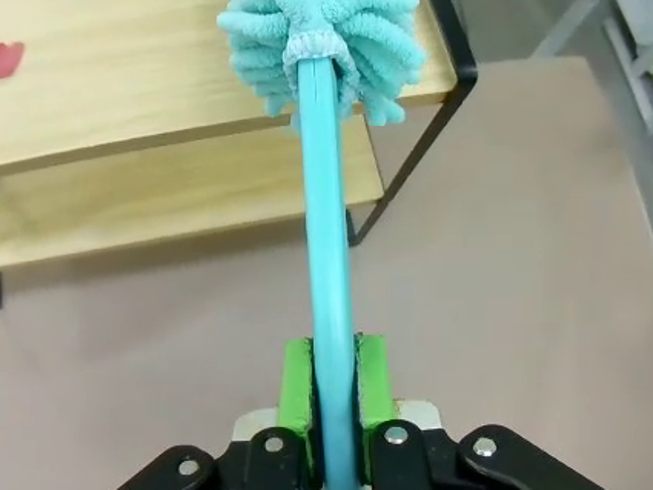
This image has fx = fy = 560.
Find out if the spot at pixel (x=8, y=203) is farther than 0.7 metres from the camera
Nope
